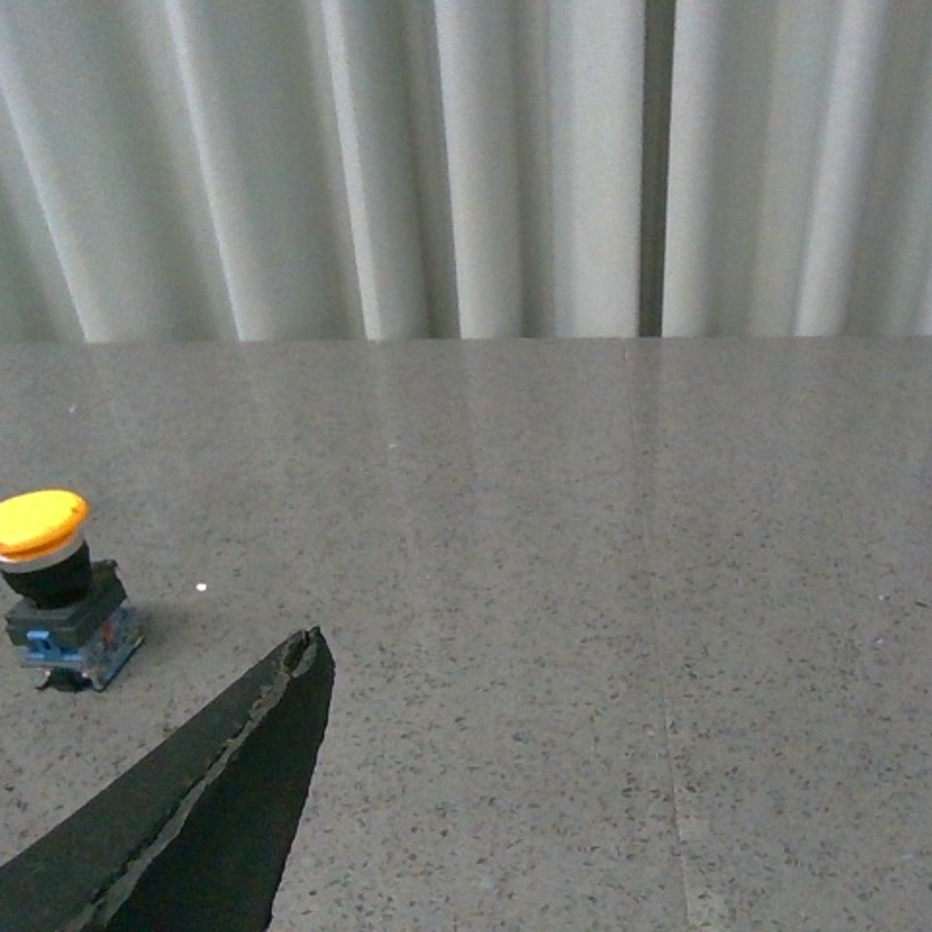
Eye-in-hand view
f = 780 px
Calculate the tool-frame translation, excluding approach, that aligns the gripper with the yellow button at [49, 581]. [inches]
left: 7.9 in and down: 4.4 in
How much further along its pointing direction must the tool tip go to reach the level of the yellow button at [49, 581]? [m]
0.155 m
